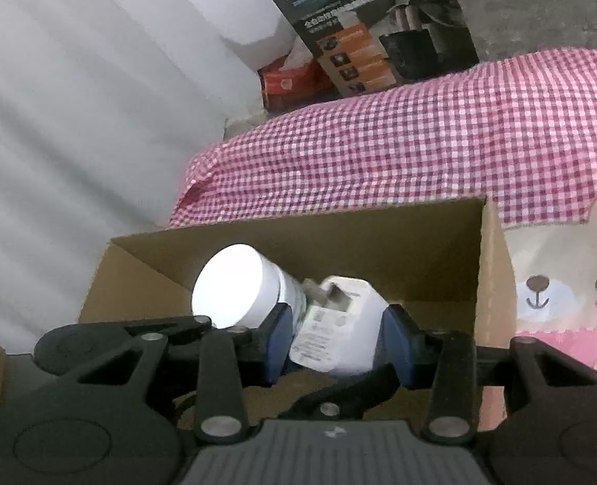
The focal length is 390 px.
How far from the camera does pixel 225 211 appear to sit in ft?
1.23

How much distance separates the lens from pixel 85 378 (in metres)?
0.07

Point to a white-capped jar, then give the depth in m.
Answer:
[247,289], 0.200 m

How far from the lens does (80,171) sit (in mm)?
1118

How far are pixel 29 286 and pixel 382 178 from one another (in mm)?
1148

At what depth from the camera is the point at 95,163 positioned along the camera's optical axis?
45.53 inches

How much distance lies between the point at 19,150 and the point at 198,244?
1.06 metres

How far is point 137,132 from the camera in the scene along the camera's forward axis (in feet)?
4.16

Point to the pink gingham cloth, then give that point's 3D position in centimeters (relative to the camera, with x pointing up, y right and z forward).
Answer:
(512,134), at (8.4, 16.4, 25.9)

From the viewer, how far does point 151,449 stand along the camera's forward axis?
0.172ft

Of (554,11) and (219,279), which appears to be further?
(554,11)

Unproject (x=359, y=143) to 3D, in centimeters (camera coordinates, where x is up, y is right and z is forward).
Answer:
(8.7, 5.3, 32.8)

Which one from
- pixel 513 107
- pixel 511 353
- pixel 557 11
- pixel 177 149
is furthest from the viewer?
pixel 177 149

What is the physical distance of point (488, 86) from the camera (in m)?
0.29

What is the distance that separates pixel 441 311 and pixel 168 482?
22.8 centimetres

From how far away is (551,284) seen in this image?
0.20m

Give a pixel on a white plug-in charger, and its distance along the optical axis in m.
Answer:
(346, 331), 0.133 m

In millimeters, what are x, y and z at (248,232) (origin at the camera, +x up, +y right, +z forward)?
(6, -31, 238)

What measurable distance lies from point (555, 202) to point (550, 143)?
5.2 centimetres

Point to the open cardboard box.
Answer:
(488, 279)

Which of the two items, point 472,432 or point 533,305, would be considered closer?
point 472,432
